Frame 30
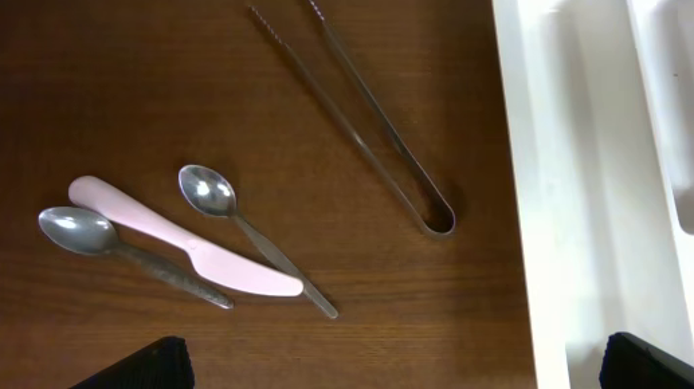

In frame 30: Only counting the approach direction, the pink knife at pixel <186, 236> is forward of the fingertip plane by 18cm.
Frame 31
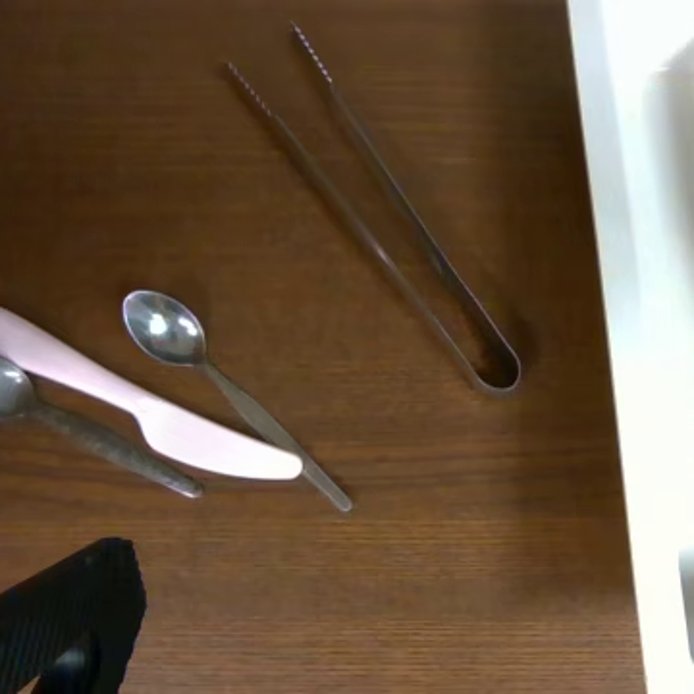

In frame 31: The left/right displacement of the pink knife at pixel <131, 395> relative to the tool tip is 14cm left.
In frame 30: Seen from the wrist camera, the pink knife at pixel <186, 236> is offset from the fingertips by 14cm left.
